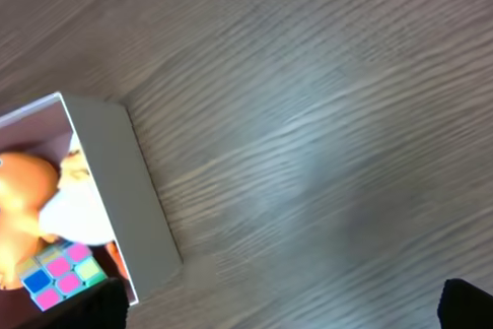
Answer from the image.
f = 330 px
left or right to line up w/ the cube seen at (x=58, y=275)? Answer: left
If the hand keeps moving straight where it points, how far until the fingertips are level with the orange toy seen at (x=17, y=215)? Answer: 20.8 centimetres
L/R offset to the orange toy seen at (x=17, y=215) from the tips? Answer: left by 26.3 centimetres
